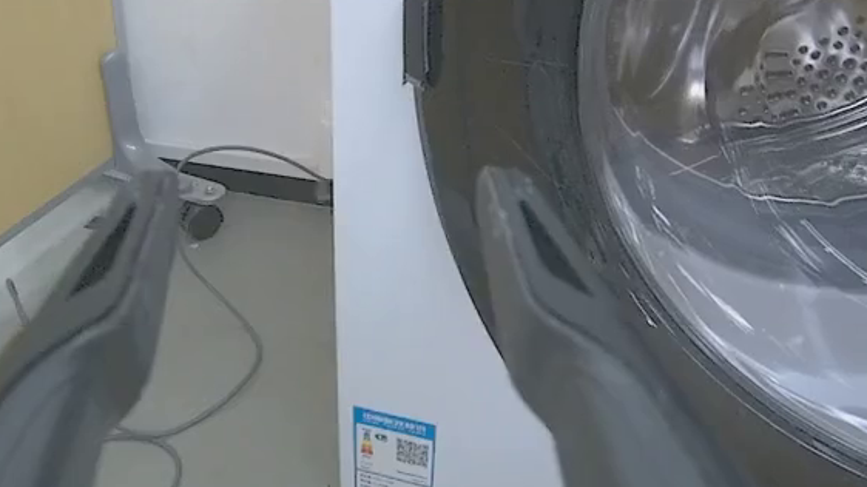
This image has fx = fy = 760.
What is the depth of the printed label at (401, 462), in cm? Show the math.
True span ≈ 6.7 cm
Opposite edges: (355, 460), (432, 464)
Span in pixels = √((432 - 355)² + (464 - 460)²) = 77 px
Depth = focal length × true span / span in pixels = 760 × 6.7 / 77 = 66.1 cm
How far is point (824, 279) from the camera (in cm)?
46.7
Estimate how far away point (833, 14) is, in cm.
42.5
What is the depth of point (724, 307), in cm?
48.6
